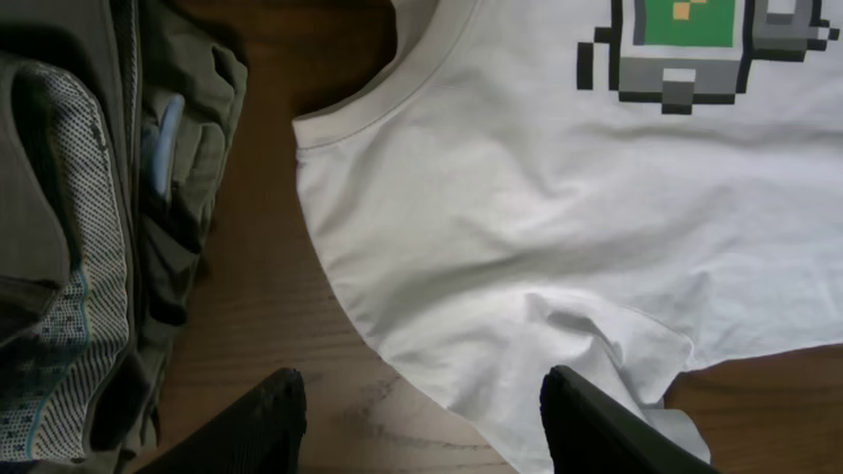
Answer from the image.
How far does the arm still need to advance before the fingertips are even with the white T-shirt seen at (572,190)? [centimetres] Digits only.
16.3
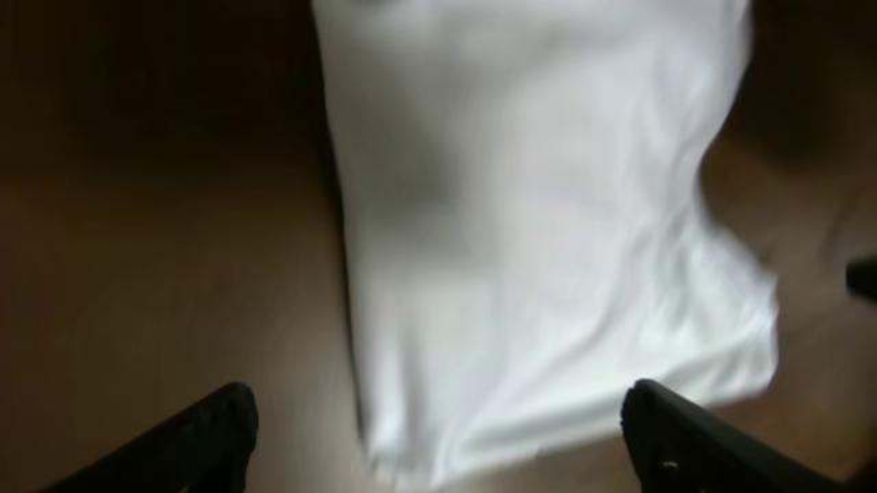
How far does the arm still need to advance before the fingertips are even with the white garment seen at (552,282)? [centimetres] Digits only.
12.8
